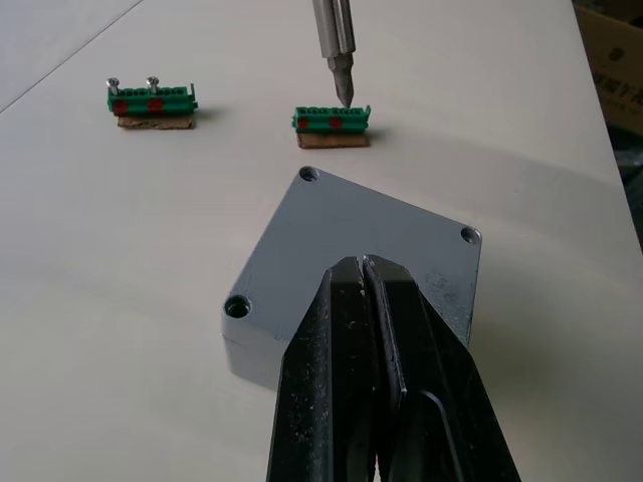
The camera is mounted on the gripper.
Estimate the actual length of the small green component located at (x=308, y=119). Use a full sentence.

The real-world length of the small green component located at (x=308, y=119) comes to approximately 4.7 cm.

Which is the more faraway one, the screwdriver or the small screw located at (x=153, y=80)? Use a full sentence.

When the screwdriver and the small screw located at (x=153, y=80) are compared by camera distance, the farther is the small screw.

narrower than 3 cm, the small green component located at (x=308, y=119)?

yes

